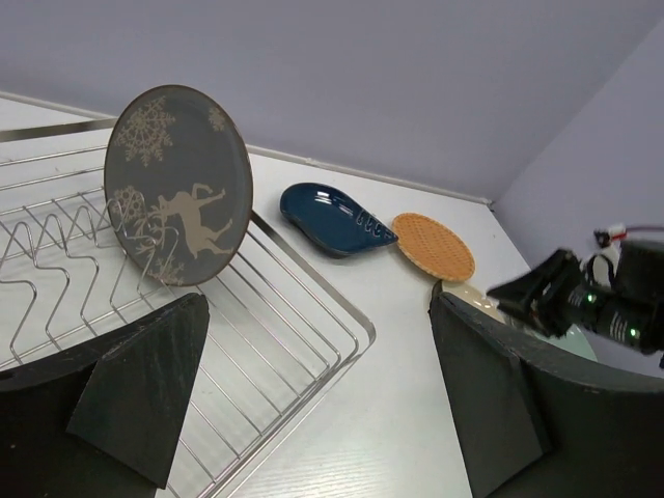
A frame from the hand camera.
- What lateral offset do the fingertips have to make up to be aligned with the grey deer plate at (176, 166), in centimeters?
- Just about 17 centimeters left.
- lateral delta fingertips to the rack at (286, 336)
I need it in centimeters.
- It's 5 centimeters left.
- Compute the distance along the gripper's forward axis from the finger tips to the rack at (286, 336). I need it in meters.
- About 0.16 meters along the axis.
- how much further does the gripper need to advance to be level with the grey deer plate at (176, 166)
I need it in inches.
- Approx. 11 inches.
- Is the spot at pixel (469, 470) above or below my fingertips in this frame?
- The spot at pixel (469, 470) appears below the fingertips in the frame.
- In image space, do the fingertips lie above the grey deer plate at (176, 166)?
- No.
